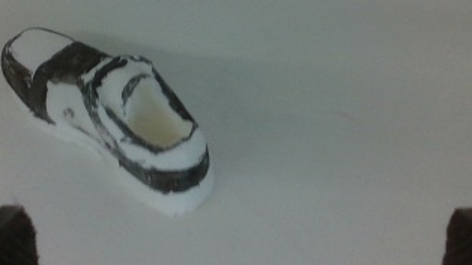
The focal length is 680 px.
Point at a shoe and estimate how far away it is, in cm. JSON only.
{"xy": [95, 94], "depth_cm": 38.6}
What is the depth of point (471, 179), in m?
0.437
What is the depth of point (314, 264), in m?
0.393
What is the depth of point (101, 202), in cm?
41.3
